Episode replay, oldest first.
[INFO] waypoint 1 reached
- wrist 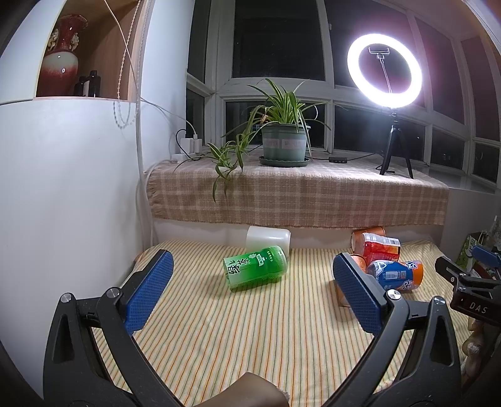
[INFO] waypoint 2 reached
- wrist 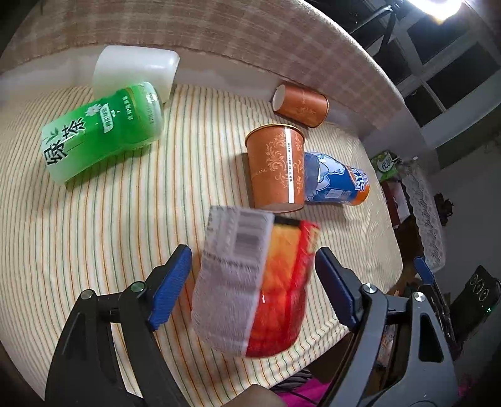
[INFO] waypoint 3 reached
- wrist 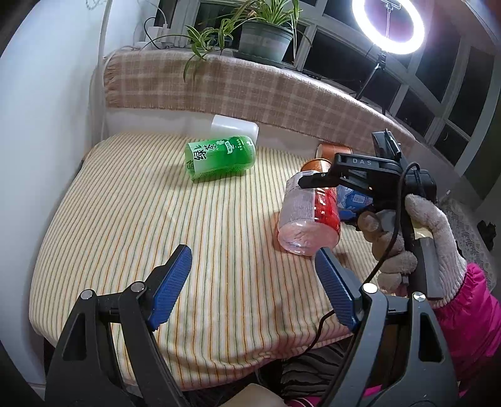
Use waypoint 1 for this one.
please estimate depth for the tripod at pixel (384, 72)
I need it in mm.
Estimated at 388 mm.
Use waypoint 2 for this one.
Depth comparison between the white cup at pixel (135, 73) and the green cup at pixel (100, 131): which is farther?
The farther one is the white cup.
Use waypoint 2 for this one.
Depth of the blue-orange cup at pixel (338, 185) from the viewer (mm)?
It's roughly 226 mm from the lens.
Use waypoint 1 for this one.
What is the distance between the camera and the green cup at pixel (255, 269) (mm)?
335 mm, roughly.
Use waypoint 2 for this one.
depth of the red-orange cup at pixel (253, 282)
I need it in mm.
Depth: 90 mm.
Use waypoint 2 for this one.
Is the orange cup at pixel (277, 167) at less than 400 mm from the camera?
yes
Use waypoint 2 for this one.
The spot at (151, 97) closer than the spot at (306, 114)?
yes
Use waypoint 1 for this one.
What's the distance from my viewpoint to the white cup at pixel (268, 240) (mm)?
I'd say 412 mm.
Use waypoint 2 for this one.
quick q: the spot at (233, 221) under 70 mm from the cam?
no
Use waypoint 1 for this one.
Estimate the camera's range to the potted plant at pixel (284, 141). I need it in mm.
Looks like 498 mm.
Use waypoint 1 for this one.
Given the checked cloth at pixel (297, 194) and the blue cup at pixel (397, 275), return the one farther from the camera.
the checked cloth
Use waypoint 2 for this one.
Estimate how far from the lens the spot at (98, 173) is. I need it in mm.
That's 145 mm.
